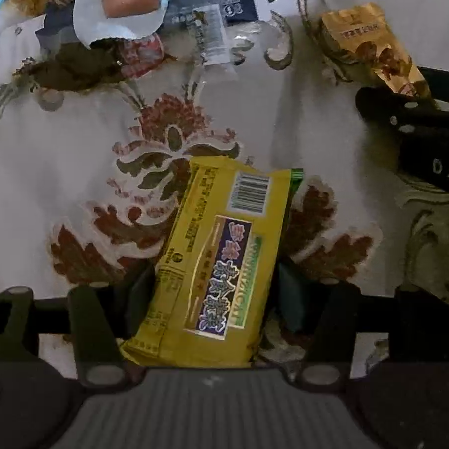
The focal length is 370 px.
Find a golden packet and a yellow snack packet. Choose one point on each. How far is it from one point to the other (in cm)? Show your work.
Golden packet: at (360, 39), depth ≈ 19.7 cm
Yellow snack packet: at (204, 319), depth ≈ 13.6 cm
Difference in the image plane ≈ 16.6 cm
Depth difference = 19.7 - 13.6 = 6.1 cm
Distance = √(difference in the image plane² + depth difference²) = √(16.6² + 6.1²) = 17.7 cm
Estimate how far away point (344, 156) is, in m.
0.20
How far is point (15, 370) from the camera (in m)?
0.05
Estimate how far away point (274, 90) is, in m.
0.21
